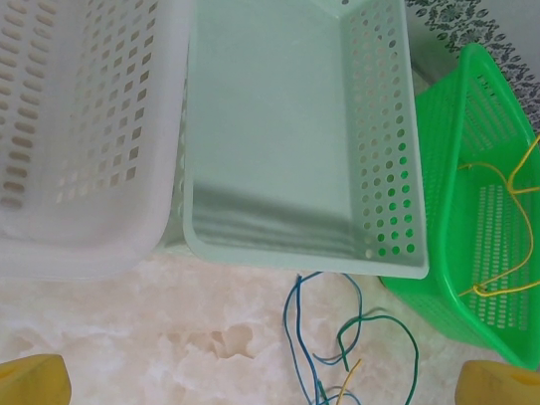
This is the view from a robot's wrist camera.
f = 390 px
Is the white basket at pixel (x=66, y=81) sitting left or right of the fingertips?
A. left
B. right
A
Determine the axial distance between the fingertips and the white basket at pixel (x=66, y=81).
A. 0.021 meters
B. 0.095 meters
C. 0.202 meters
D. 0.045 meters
C
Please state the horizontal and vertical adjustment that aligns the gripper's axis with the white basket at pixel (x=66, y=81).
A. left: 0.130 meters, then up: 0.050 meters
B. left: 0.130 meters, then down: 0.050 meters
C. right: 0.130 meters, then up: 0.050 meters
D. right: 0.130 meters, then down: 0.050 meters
A
